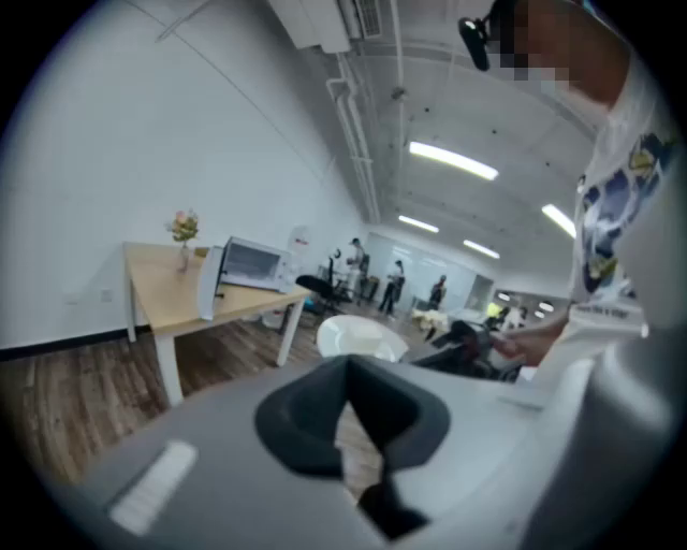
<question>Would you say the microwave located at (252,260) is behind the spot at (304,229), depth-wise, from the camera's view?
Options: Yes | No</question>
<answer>No</answer>
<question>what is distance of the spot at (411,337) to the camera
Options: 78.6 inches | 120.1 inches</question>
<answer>120.1 inches</answer>
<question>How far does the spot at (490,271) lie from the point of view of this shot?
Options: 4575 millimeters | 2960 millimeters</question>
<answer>4575 millimeters</answer>
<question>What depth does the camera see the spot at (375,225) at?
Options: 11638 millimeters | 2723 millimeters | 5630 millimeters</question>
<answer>5630 millimeters</answer>
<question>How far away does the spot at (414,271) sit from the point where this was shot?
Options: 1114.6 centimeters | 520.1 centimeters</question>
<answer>520.1 centimeters</answer>
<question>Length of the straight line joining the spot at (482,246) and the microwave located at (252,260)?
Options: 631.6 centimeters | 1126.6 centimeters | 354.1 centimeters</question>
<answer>631.6 centimeters</answer>
